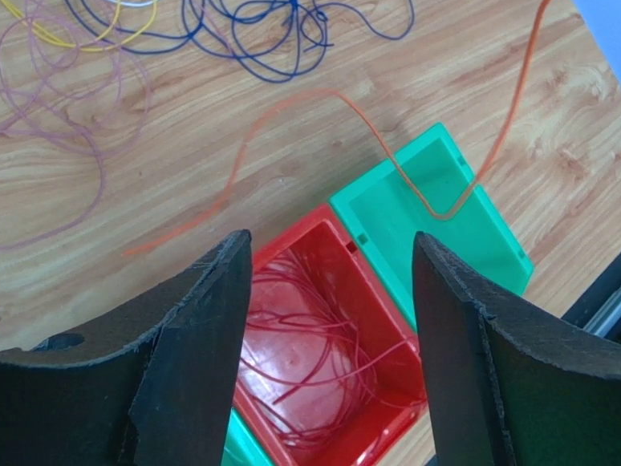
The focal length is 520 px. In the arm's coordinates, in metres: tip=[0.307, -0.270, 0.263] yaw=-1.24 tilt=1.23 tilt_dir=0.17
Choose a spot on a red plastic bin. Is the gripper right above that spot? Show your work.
Red plastic bin: at (285, 354)
Going straight down, the gripper lands at: (181, 310)
Offset right in the picture ~ 0.079 m
Offset up in the picture ~ -0.029 m
Picture right, in the arm's axes = (cos(yaw), sin(yaw)) = (cos(-1.24), sin(-1.24)) = (0.325, -0.946)
Picture up, in the arm's axes = (-sin(yaw), cos(yaw)) = (0.946, 0.325)
Move = offset right * picture right + offset up * picture up = 0.079 * (0.325, -0.946) + (-0.029) * (0.946, 0.325) = (-0.002, -0.084) m
Target = tip + move = (0.307, -0.270) + (-0.002, -0.084) = (0.305, -0.354) m
Distance to move = sqrt((-0.002)**2 + (-0.084)**2) = 0.084 m
Lined up (within 0.02 m)? 0.084 >= 0.02, so no
